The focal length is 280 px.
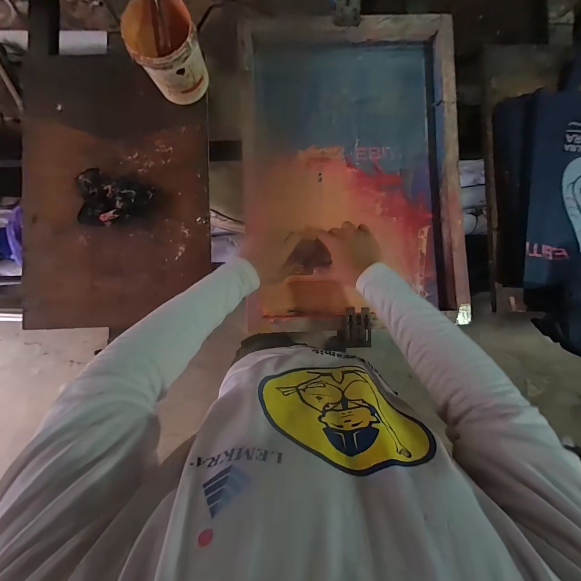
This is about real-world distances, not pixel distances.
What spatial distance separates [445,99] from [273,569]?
0.79 metres

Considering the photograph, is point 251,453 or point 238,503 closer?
point 238,503

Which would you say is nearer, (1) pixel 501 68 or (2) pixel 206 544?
(2) pixel 206 544

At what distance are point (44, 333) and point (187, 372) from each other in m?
0.75

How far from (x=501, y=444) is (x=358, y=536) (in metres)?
0.21

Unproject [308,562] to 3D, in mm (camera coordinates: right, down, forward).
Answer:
(11, 156, 161)

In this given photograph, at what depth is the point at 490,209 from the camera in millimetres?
623

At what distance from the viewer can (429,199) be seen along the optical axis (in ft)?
2.01

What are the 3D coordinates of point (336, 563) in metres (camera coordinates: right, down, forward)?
(0.027, 0.159, 0.162)

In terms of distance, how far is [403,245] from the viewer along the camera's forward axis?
616mm

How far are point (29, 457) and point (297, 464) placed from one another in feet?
0.73

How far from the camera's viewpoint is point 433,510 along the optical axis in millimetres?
198

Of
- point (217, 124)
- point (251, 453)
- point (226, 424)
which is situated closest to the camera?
point (251, 453)

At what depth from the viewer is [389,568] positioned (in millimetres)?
164

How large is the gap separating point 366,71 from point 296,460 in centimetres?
77.0

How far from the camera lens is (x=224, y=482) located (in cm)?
20.5

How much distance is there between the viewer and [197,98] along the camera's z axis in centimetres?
63.9

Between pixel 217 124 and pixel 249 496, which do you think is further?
pixel 217 124

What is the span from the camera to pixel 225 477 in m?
0.21

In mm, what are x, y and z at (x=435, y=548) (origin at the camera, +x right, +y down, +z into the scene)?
(92, 164, 175)

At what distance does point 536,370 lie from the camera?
5.035 ft

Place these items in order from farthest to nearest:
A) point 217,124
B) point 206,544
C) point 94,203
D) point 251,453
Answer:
point 217,124, point 94,203, point 251,453, point 206,544

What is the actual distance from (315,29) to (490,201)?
541mm
